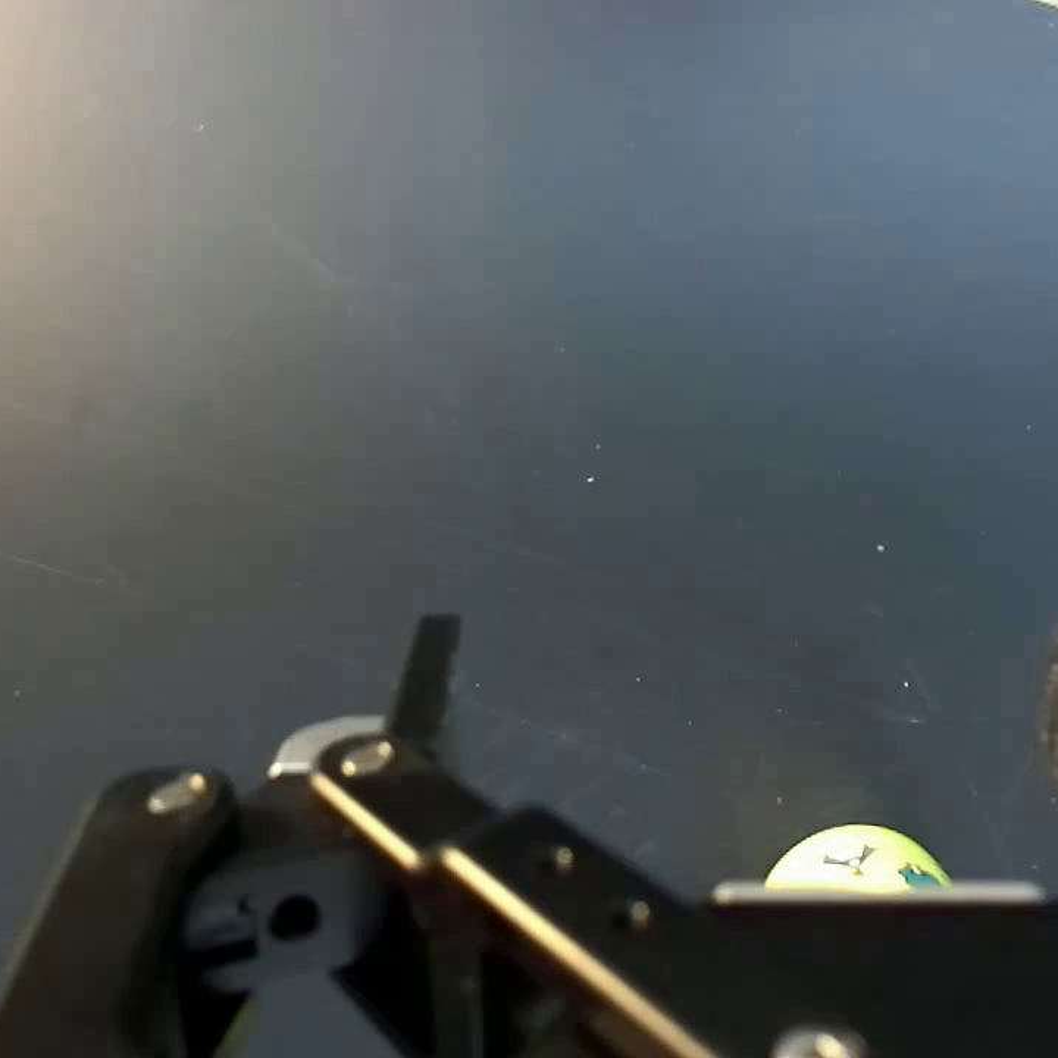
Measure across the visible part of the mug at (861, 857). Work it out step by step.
Real span ≈ 6.4 cm
Edge pixels: (783, 854), (937, 861)
Span in the image = √((937 - 783)² + (861 - 854)²) = 154 px
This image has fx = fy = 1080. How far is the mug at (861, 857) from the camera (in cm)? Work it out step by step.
Depth = focal length · real span / span in the image = 1080 · 6.4 / 154 = 44.9 cm
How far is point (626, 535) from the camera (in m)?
0.43
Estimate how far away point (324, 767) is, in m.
0.11
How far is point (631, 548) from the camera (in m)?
0.43
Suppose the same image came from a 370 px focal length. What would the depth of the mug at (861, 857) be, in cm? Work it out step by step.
Depth = focal length · real span / span in the image = 370 · 6.4 / 154 = 15.4 cm
